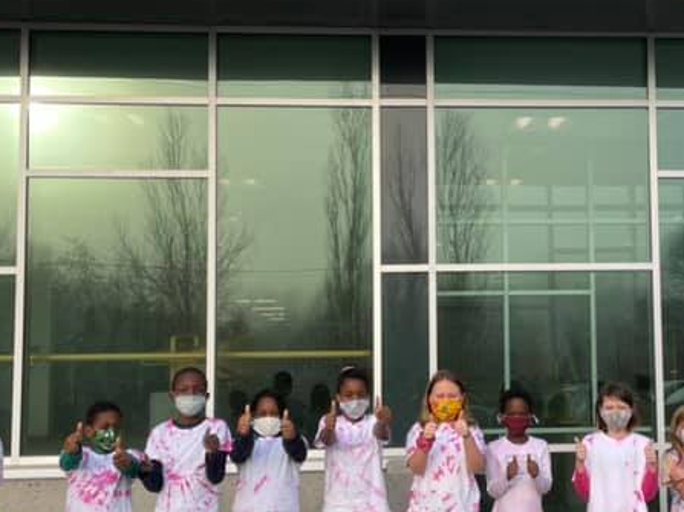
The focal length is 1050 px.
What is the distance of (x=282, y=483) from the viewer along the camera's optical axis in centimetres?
580

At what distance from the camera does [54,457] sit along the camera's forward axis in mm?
8514

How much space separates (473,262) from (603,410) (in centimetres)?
305

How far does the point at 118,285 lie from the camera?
8.74m

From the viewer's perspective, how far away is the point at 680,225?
338 inches

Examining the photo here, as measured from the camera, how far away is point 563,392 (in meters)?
8.38

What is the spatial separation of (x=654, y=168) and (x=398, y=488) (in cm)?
341

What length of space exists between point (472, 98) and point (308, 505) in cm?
359

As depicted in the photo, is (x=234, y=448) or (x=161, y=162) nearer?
(x=234, y=448)

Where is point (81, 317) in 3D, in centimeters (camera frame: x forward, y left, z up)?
(871, 205, -50)

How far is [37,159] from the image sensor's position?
8.95 m

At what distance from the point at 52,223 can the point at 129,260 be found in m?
0.68

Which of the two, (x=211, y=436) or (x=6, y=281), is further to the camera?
(x=6, y=281)

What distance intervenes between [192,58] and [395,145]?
183cm

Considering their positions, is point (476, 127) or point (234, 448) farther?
point (476, 127)

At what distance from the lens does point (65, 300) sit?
8.75 m

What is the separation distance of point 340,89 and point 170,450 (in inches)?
161

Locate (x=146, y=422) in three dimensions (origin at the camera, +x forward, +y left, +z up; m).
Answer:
(8.55, 1.53, -1.33)

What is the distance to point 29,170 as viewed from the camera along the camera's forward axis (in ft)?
29.3

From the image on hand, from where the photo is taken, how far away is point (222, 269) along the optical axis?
8722 millimetres

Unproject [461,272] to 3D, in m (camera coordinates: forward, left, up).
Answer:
(8.59, -0.98, -0.14)
